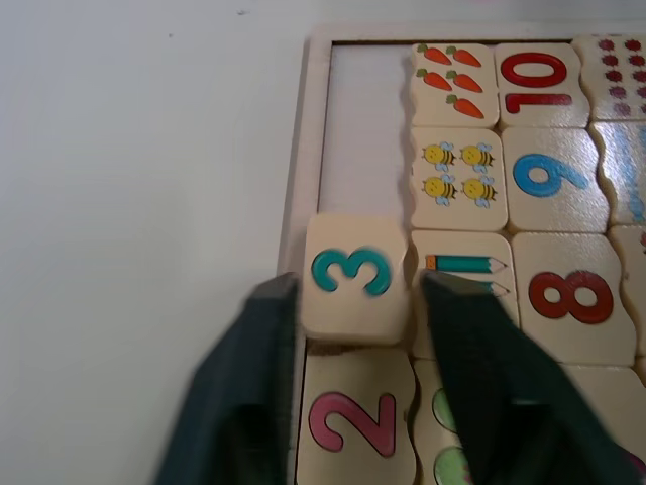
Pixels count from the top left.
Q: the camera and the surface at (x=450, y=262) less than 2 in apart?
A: no
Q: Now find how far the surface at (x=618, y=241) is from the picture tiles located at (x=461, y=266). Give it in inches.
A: That's roughly 1.8 in.
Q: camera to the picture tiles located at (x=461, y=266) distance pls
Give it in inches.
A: About 4.3 in.
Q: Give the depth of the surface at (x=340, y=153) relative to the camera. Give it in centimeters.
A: That's 13.0 cm.
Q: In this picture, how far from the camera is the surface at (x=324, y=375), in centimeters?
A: Close to 10.3 cm.
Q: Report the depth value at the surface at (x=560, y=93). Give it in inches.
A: 5.1 in from the camera.
